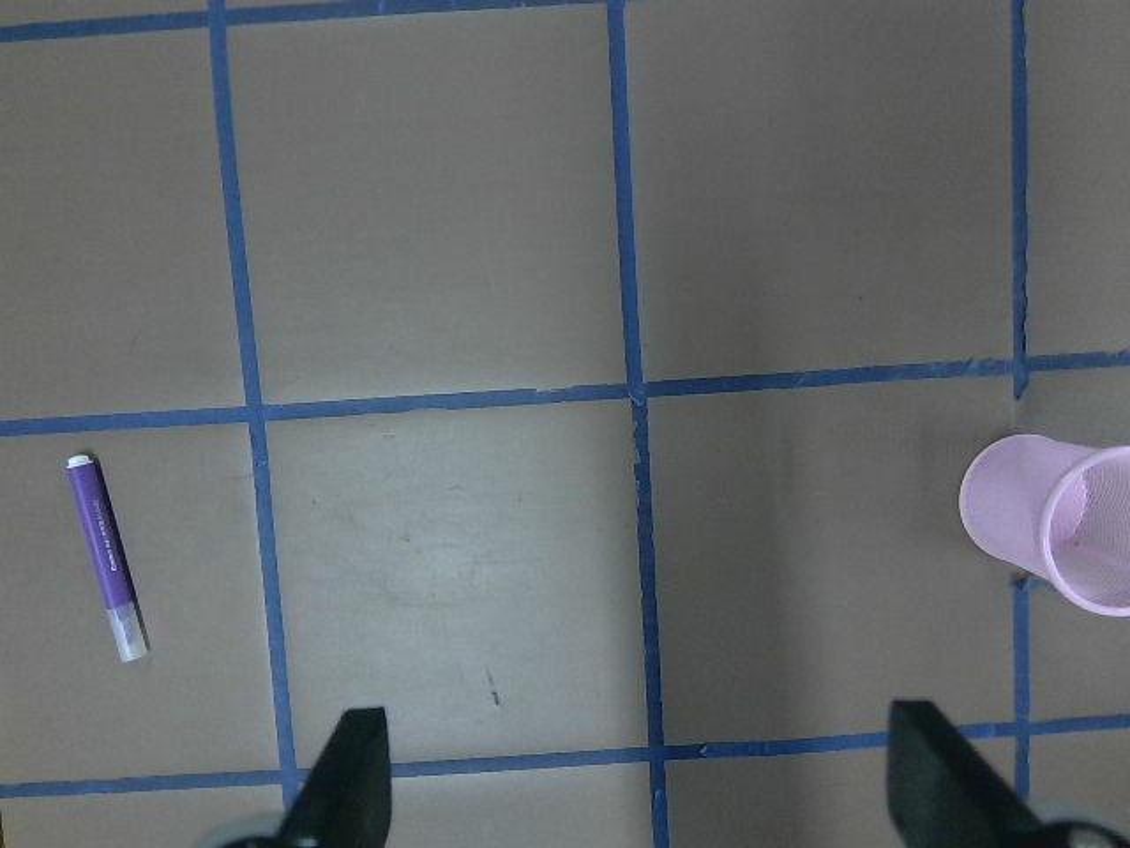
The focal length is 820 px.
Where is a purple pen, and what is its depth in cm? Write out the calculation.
Pixel: (96, 513)
Endpoints: (79, 454), (136, 658)
Size in the image = sqrt((136 - 79)**2 + (658 - 454)**2) = 212 px
Real size ~ 13.6 cm
Distance from the camera = focal length * real size / size in the image = 820 * 13.6 / 212 = 52.6 cm
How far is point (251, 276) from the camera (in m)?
0.506
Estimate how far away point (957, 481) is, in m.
0.521
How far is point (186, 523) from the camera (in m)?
0.521
